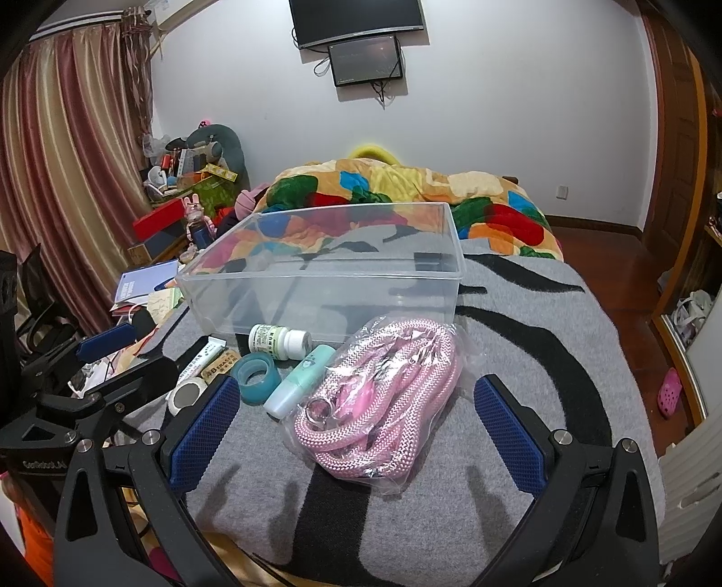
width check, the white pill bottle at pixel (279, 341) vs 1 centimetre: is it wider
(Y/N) Y
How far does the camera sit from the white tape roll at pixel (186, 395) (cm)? 18.5 centimetres
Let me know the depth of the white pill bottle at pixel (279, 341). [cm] 21.7 centimetres
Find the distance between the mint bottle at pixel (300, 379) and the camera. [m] 0.194 metres
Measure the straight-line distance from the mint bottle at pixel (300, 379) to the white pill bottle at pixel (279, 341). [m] 0.040 metres
